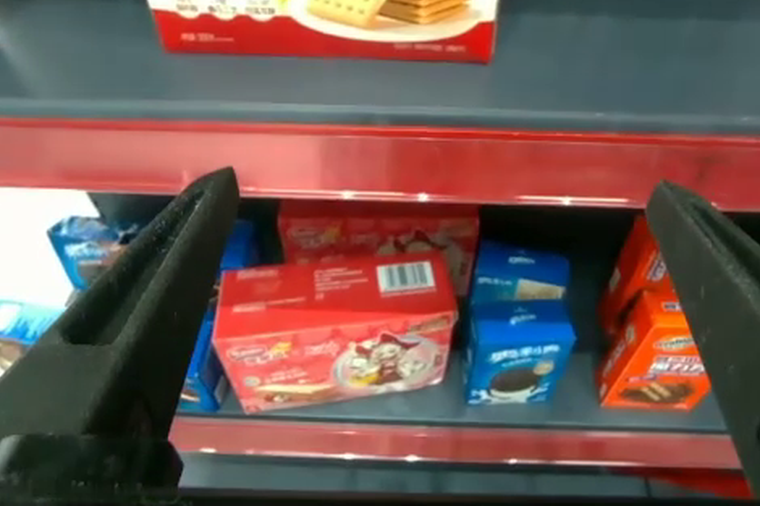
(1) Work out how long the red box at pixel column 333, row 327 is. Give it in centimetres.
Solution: 22.3
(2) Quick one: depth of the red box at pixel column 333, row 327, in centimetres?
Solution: 49.3
